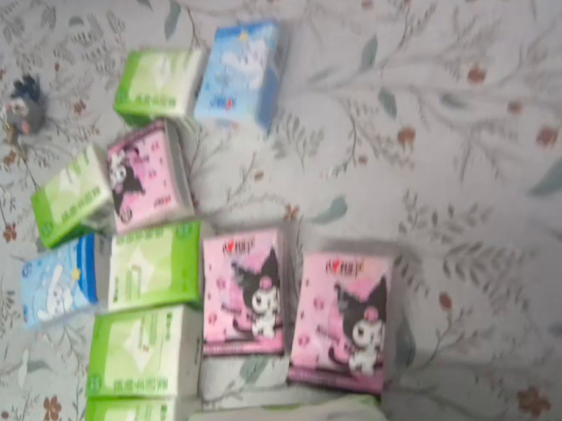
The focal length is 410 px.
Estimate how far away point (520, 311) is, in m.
0.220
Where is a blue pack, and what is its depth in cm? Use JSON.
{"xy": [246, 62], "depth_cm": 29.1}
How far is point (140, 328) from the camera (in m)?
0.270
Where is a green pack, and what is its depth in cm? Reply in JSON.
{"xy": [144, 343], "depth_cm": 26.5}
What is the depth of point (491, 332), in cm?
22.2
